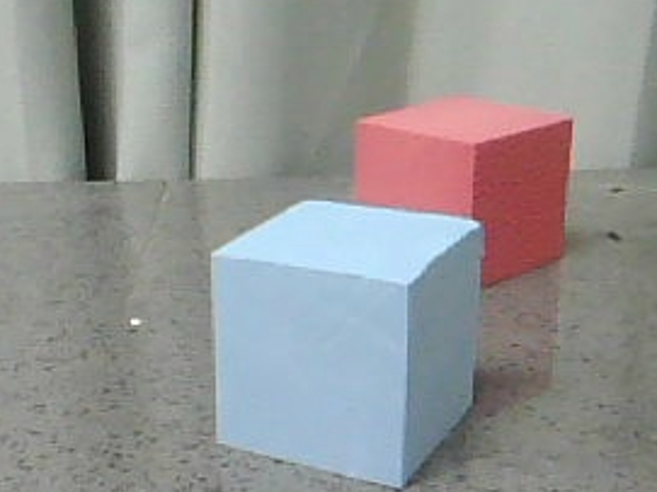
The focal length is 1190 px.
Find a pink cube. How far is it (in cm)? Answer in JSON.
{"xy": [483, 161], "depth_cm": 45.1}
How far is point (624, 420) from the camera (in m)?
0.363
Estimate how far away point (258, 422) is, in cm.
35.0
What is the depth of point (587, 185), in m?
0.598
